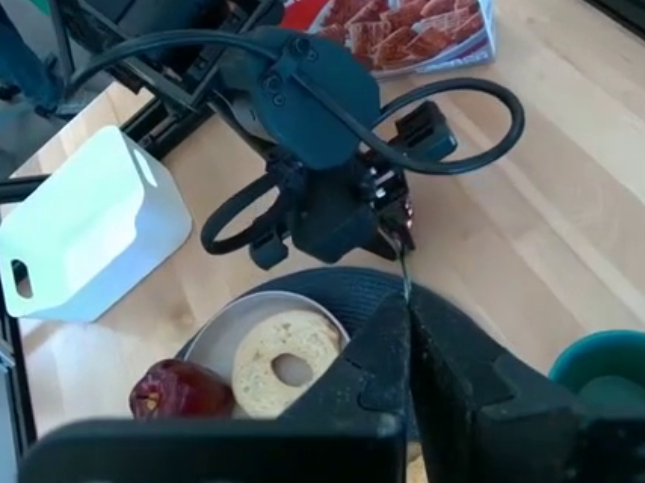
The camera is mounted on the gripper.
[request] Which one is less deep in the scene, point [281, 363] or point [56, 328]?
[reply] point [281, 363]
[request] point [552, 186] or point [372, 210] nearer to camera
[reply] point [372, 210]
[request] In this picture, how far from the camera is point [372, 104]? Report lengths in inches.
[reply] 10.2 inches
